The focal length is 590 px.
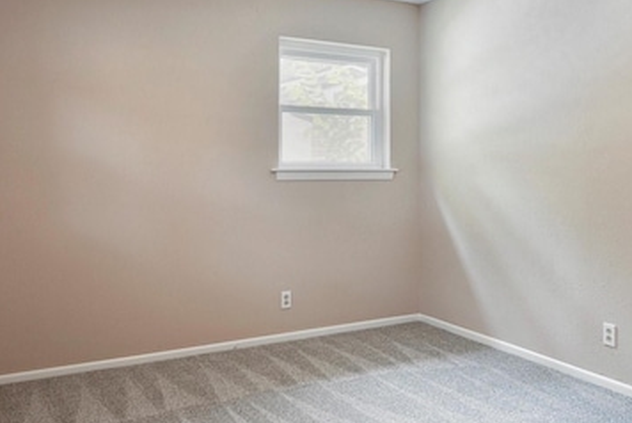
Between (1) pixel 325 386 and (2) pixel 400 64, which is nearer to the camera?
(1) pixel 325 386

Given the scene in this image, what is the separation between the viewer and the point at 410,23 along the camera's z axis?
460cm

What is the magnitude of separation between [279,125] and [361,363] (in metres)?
1.71

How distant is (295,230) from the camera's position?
13.9 ft

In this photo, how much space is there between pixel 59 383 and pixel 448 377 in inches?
87.2

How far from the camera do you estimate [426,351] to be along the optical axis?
3933 millimetres

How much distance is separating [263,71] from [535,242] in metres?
2.13

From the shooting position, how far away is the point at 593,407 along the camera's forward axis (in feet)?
9.65

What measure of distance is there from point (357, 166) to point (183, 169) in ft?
4.30

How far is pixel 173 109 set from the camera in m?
3.81

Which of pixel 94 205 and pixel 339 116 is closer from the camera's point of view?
pixel 94 205

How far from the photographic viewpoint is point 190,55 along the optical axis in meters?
3.85

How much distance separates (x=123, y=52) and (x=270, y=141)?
109 centimetres

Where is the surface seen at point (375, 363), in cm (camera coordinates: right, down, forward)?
(38, 95, 371)

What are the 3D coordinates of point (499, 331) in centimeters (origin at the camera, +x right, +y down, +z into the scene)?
(124, 80, 393)

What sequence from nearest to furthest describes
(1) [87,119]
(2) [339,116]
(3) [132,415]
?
(3) [132,415] → (1) [87,119] → (2) [339,116]

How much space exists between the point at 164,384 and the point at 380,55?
111 inches

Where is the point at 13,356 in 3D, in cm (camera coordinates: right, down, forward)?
(-171, 82, 349)

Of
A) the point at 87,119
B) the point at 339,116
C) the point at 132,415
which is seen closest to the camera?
the point at 132,415

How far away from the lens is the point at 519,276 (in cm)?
375

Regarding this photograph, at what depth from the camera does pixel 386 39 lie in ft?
14.8

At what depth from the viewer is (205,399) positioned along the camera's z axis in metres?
3.19
